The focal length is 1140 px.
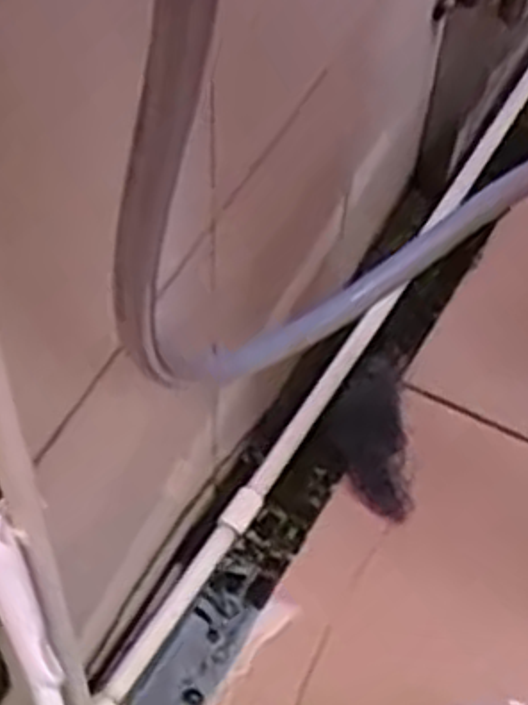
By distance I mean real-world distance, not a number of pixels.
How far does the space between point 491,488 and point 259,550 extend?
9.09 inches

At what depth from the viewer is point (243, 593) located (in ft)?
3.326

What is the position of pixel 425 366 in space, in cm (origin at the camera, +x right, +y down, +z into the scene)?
(16.1, 1.6, 115.5)

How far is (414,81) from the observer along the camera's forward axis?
1.176 meters

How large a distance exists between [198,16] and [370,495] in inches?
31.12

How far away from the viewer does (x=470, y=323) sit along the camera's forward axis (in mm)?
1197

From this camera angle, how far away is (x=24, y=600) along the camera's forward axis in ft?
2.111

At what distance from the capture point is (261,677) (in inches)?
38.26

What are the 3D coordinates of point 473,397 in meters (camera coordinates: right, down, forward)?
(0.210, 0.047, 1.155)

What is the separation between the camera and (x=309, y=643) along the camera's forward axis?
99.1 centimetres

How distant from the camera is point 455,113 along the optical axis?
127.2cm

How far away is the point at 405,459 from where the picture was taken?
1098 millimetres

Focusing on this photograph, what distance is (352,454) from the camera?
1.101 metres

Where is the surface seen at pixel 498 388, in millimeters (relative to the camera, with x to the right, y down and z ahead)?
(236, 38, 1165)
